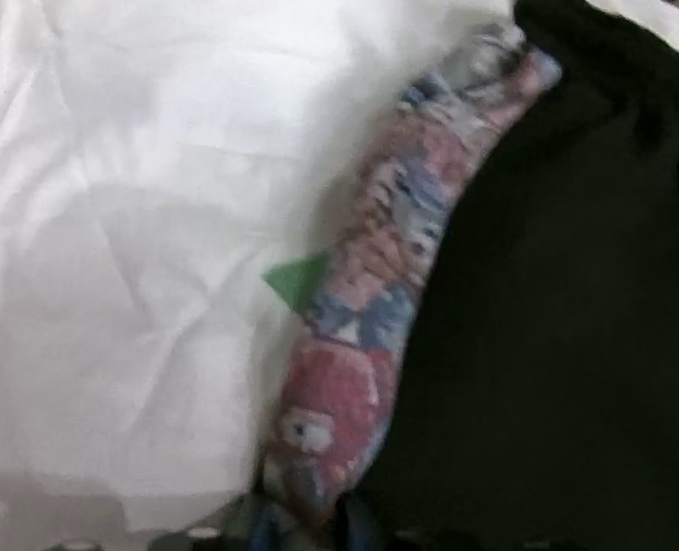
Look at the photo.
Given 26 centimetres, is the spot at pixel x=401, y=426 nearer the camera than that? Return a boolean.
true

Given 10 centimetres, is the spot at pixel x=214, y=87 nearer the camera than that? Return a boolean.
false

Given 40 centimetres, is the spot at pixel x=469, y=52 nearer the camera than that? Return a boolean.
true

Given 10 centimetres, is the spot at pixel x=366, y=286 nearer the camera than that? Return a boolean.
false

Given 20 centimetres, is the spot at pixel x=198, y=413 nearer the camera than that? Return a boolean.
true

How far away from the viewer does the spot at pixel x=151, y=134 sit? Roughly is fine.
I'd say 0.21 metres.

